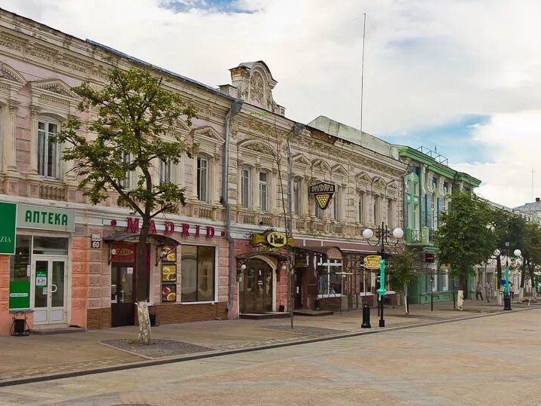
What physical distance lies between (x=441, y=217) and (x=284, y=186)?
44.3ft

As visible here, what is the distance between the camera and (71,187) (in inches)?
810

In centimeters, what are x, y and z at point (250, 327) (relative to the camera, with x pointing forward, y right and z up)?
(2345, -70, -446)

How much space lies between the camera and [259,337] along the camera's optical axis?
20.1 m

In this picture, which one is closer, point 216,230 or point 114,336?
point 114,336

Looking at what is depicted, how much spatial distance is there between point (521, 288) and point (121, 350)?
48.0 metres

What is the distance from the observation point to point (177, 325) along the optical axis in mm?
23448

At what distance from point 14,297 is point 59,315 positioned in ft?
5.85

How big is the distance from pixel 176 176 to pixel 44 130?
19.6 ft

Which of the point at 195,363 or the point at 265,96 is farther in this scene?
the point at 265,96

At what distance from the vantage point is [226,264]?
27.1m

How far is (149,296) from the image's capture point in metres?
23.6

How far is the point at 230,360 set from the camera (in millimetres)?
15099

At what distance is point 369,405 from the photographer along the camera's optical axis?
9.67 m

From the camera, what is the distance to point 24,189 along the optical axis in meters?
19.2

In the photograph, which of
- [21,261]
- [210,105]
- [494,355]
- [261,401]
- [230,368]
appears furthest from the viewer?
[210,105]

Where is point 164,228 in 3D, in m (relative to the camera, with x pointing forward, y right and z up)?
(23.98, -3.88, -0.94)

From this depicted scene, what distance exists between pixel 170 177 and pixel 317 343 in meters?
9.06

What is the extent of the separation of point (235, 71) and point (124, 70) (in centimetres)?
701

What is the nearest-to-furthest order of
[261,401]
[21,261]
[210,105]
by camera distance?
[261,401] < [21,261] < [210,105]

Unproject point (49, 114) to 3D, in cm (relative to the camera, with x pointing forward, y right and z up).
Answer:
(2035, -682, 274)

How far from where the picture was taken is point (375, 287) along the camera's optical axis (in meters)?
38.9

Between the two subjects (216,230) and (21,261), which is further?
(216,230)
